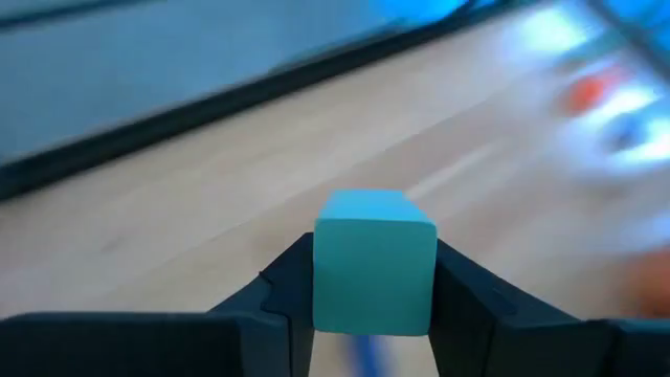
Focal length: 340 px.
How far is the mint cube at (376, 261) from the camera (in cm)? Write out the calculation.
Physical size ≈ 3.0 cm
Edge pixels: (313, 260), (435, 263)
Apparent size = sqrt((435 - 313)^2 + (263 - 260)^2) = 122 px
Depth = focal length * physical size / apparent size = 340 * 3.0 / 122 = 8.4 cm
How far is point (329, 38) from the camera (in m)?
0.46
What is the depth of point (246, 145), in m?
0.34
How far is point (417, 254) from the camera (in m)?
0.08
